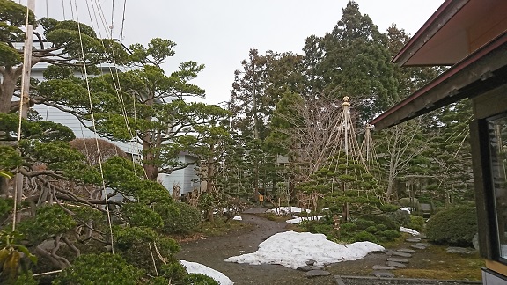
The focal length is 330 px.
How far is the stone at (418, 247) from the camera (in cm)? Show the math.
Edges: (410, 245), (425, 248)
True size ≈ 37.0 cm
Size in the image = √((425 - 410)² + (248 - 245)²) = 15 px
Distance from the camera = focal length · true size / size in the image = 330 · 37.0 / 15 = 814.0 cm
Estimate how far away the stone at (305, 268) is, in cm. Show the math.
Edges: (296, 269), (311, 267)
True size ≈ 27.6 cm
Size in the image = √((311 - 296)² + (269 - 267)²) = 15 px
Distance from the camera = focal length · true size / size in the image = 330 · 27.6 / 15 = 607.2 cm
